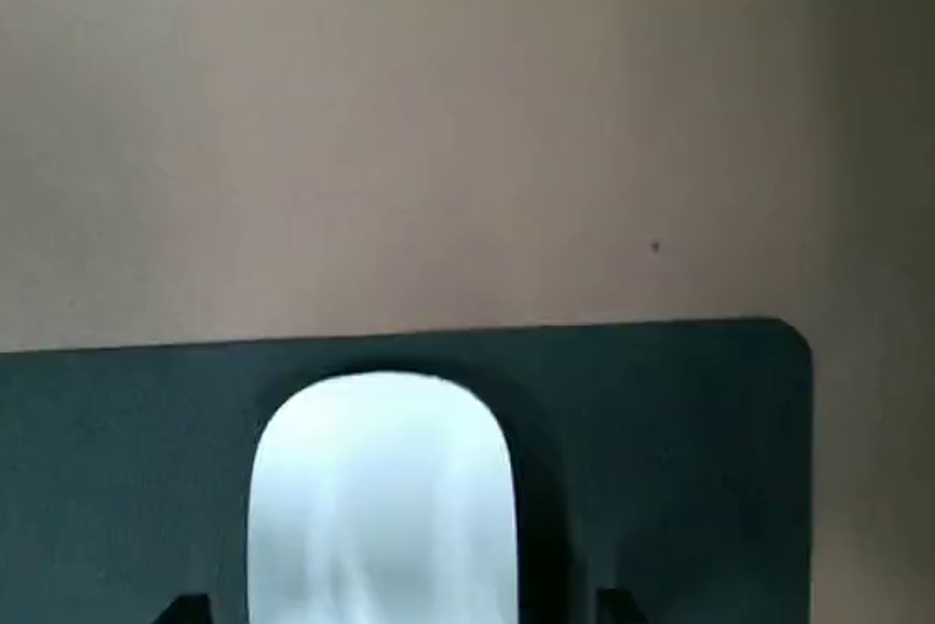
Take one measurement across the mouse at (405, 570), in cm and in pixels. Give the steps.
Actual span ≈ 5.9 cm
Edge pixels: (248, 570), (518, 570)
Span in the image = 518 − 248 = 270 px
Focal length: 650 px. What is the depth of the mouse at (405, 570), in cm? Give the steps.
Depth = focal length × actual span ÷ span in the image = 650 × 5.9 ÷ 270 = 14.2 cm
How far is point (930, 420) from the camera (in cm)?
14.6
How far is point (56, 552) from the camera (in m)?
0.166
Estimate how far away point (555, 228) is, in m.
0.147
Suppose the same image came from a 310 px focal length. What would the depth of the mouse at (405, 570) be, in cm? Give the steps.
Depth = focal length × actual span ÷ span in the image = 310 × 5.9 ÷ 270 = 6.8 cm
